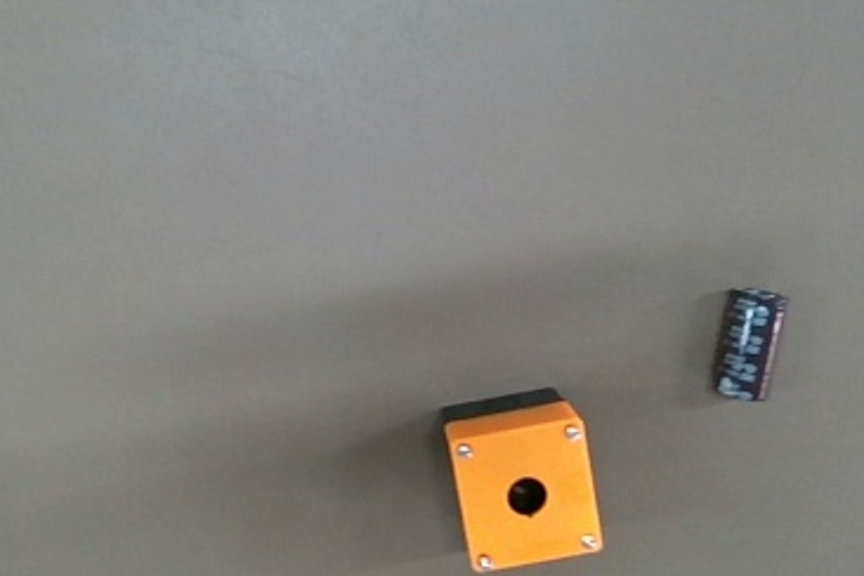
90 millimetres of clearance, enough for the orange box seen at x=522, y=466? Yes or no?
Yes
